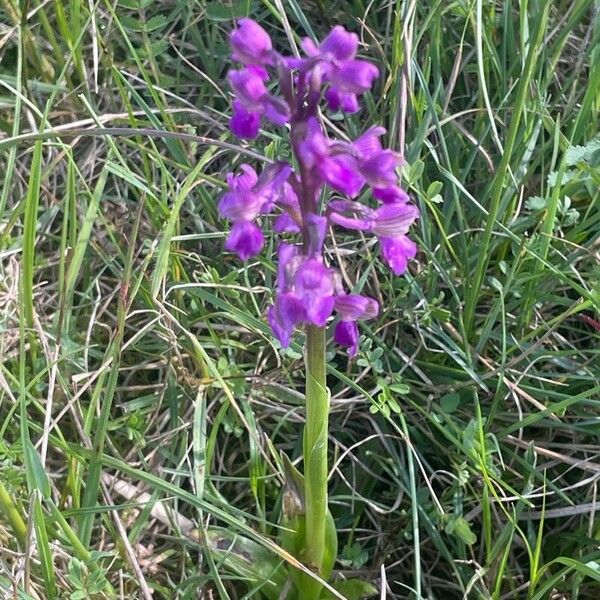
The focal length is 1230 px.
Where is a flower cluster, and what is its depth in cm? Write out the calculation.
Position in the image: (312, 175)
Endpoints: (255, 22), (351, 355)
Span in the image = sqrt((351 - 255)^2 + (355 - 22)^2) = 347 px
Physical span ≈ 8.1 cm
Distance from the camera = focal length * physical span / span in the image = 1230 * 8.1 / 347 = 28.7 cm
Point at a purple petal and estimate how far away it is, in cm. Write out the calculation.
Position in the image: (315, 290)
Endpoints: (309, 258), (321, 326)
Span in the image = sqrt((321 - 309)^2 + (326 - 258)^2) = 69 px
Physical span ≈ 1.6 cm
Distance from the camera = focal length * physical span / span in the image = 1230 * 1.6 / 69 = 28.5 cm
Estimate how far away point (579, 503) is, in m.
0.394
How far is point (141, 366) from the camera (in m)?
0.415
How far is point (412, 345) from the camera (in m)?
0.419
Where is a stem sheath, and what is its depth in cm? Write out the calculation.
Position in the image: (316, 453)
Endpoints: (314, 597), (316, 327)
Span in the image = sqrt((316 - 314)^2 + (597 - 327)^2) = 270 px
Physical span ≈ 7.2 cm
Distance from the camera = focal length * physical span / span in the image = 1230 * 7.2 / 270 = 32.8 cm
